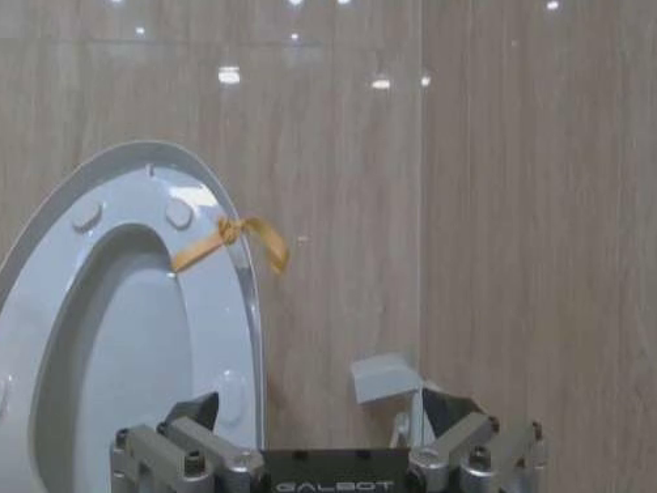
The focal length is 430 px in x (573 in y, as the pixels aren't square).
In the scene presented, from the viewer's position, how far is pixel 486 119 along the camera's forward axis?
567 mm

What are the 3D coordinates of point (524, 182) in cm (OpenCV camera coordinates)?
(20.6, -5.0, 46.1)

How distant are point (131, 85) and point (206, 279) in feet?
1.555

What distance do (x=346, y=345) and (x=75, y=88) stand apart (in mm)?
671

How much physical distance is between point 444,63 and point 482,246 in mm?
296

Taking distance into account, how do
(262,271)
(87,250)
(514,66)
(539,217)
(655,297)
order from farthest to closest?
1. (262,271)
2. (87,250)
3. (514,66)
4. (539,217)
5. (655,297)

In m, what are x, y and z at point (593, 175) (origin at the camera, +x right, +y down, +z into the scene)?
(0.212, -0.042, 0.352)

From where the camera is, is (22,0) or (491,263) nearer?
(491,263)

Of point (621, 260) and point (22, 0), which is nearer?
point (621, 260)

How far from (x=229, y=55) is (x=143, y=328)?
47.9 centimetres

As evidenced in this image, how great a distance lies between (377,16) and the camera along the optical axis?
896 mm

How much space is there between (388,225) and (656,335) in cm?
58.3

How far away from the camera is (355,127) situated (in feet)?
2.861

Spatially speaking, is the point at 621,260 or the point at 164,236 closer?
the point at 621,260

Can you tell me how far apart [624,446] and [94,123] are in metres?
0.918

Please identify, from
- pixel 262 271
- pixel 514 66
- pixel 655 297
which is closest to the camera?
pixel 655 297

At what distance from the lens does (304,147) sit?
0.864m

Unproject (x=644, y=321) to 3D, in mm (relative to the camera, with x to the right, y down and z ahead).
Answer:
(212, 38, 292)

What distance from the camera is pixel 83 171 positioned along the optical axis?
24.19 inches

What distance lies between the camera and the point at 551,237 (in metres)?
0.407

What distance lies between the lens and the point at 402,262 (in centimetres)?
84.2

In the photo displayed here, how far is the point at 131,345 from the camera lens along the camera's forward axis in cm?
58.0

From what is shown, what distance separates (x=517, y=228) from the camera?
473 millimetres
